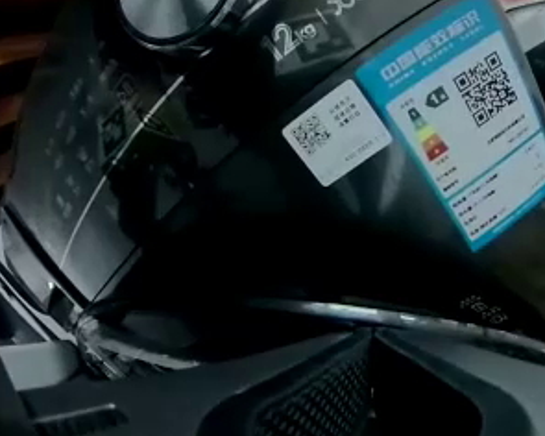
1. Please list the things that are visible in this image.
Dark appliance, round knob, energy label, white QR code sticker, gripper.
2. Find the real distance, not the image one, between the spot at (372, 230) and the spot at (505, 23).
The distance is about 0.117 m.
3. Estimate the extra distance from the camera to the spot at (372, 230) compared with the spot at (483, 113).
It's 0.041 m farther away.
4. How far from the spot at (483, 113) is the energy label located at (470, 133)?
They're about 0.011 m apart.
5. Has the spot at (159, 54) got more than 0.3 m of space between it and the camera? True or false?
False
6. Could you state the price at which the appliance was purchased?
The purchase price cannot be determined from the photo.
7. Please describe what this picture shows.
The picture shows a tilted, close view of a dark, glossy appliance, apparently a washing machine, with a knob, a white QR code sticker and a blue-bordered energy label, above part of a dark gripper.
